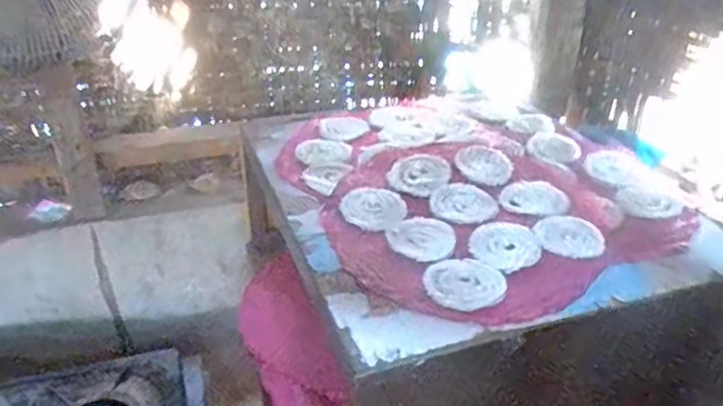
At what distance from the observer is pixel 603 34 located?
1.27 meters

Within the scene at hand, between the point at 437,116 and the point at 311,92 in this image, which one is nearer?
the point at 437,116

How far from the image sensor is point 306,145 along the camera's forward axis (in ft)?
3.11

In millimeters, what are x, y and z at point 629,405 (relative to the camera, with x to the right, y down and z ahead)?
(310, 234, 709)

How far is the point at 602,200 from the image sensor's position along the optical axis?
80.9 cm

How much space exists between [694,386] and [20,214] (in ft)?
3.83

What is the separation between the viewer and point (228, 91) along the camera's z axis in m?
1.29

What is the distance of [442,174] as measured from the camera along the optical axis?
84.3 cm

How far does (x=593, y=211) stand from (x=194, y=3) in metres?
0.84

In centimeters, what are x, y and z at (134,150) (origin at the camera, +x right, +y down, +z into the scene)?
(-45.9, -10.6, 122.0)

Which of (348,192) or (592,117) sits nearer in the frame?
(348,192)

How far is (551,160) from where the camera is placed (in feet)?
2.97

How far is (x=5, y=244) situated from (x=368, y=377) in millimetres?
918

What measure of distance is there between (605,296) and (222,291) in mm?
905

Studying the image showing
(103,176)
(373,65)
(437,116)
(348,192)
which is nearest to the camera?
(348,192)

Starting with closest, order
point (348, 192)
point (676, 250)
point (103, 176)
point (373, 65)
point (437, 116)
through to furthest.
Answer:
point (676, 250) < point (348, 192) < point (437, 116) < point (103, 176) < point (373, 65)

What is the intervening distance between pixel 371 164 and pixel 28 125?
29.26 inches

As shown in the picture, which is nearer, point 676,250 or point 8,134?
point 676,250

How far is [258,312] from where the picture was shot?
40.84 inches

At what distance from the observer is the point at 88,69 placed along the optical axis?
3.847 ft

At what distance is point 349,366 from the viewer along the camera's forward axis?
577 mm

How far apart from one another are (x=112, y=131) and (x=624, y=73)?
104.6 centimetres

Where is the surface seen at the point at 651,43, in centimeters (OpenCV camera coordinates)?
(55.2, -30.5, 116.4)
